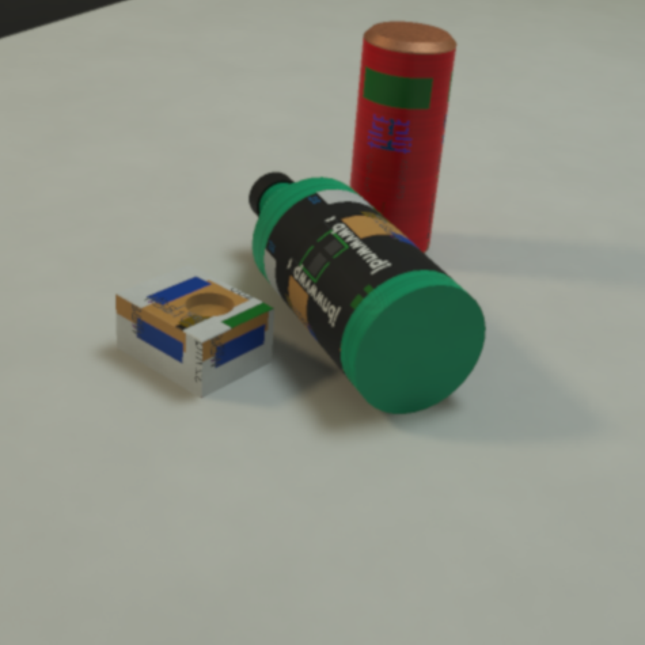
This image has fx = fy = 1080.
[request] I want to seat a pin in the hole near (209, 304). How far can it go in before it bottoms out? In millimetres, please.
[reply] 7
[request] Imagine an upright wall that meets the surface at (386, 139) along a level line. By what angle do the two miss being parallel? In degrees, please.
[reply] 0
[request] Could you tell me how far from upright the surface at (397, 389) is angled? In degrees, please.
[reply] 0
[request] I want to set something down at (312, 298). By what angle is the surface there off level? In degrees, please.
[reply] 79
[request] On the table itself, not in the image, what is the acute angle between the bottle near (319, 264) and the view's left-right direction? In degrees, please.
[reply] 66
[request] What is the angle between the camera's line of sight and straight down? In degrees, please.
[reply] 60
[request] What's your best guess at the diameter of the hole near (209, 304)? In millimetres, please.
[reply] 24
